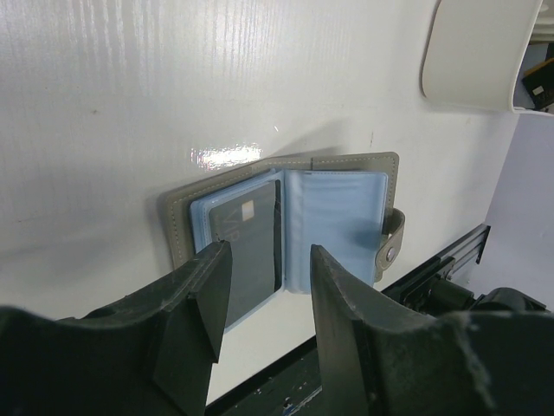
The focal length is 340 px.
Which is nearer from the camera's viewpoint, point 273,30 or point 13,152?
point 13,152

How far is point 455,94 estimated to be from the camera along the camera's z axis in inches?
11.70

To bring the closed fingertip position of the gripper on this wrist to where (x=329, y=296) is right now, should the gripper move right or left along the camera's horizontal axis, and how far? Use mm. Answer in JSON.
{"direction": "right", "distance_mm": 17}

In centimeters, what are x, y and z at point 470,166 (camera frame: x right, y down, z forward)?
(28.8, -6.7, 51.0)

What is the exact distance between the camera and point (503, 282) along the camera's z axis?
74.3 cm

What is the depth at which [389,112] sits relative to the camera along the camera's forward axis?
29.4 cm

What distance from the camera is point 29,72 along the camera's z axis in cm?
11.7

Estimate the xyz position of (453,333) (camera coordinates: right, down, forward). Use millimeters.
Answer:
(17, 12, 33)

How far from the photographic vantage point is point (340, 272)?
10.6 centimetres

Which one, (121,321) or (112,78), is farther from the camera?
(112,78)

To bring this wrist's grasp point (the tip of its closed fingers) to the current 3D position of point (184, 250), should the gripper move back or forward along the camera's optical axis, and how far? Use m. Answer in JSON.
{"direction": "forward", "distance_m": 0.037}

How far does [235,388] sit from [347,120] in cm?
22.7

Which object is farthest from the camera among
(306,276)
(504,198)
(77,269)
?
(504,198)

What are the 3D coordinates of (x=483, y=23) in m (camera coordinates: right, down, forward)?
(0.159, -0.147, 0.263)

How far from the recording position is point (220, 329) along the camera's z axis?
0.121m

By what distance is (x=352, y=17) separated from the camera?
0.223 m

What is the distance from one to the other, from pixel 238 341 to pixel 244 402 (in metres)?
0.068

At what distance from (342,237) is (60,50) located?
176 millimetres

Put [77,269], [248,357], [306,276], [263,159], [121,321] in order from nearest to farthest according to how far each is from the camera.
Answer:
[121,321] < [77,269] < [263,159] < [306,276] < [248,357]

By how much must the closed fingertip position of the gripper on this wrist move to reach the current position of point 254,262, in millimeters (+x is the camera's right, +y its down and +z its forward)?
(-12, 16, 66)

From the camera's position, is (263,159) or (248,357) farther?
(248,357)

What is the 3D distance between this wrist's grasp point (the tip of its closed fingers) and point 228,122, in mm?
75

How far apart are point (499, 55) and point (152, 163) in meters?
0.268

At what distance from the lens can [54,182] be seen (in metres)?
0.133

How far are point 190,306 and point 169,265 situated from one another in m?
0.106

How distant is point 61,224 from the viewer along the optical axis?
139 mm

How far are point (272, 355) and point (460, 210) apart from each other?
1.380 feet
